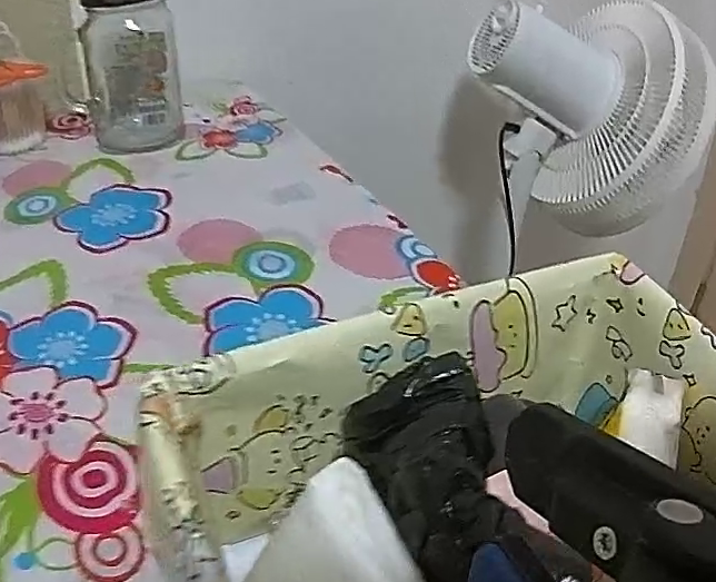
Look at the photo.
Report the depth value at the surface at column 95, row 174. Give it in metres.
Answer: 0.51 metres
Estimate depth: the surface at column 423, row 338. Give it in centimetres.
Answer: 23 centimetres
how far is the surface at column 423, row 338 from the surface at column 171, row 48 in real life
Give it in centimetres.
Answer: 39 centimetres
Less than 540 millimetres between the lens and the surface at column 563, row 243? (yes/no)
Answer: No
